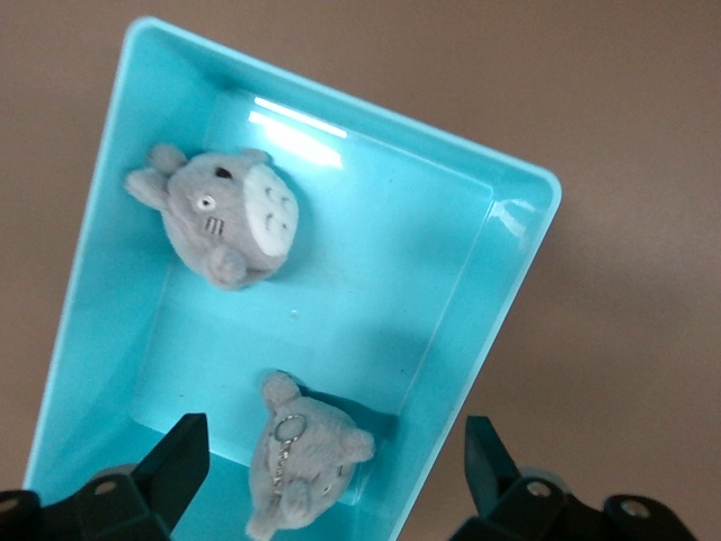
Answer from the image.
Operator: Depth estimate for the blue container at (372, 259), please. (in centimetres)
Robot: Approximately 34.4cm
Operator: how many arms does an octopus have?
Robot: An octopus has eight arms.
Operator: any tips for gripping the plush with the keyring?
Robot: squeeze the soft body, avoid snagging the chain
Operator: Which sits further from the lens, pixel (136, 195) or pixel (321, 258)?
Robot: Pixel (321, 258)
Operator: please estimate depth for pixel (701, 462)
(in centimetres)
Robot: Approximately 36.2cm
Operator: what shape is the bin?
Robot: It's rectangular with rounded corners.
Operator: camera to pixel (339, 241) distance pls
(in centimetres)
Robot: Approximately 34.2cm
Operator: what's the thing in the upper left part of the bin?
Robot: a grey and white plush toy
